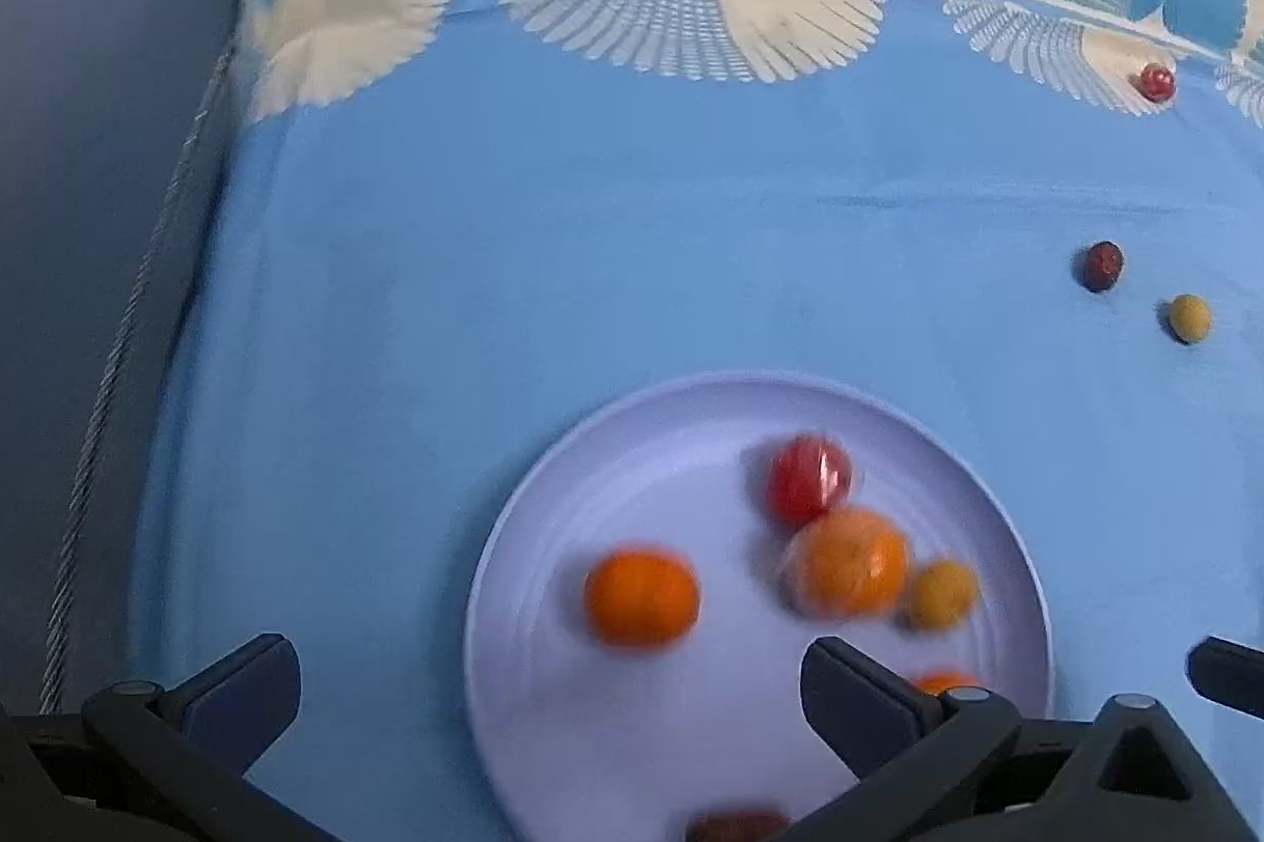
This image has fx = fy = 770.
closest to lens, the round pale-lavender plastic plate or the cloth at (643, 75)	the round pale-lavender plastic plate
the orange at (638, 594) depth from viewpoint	22.7cm
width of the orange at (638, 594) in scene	3.5cm
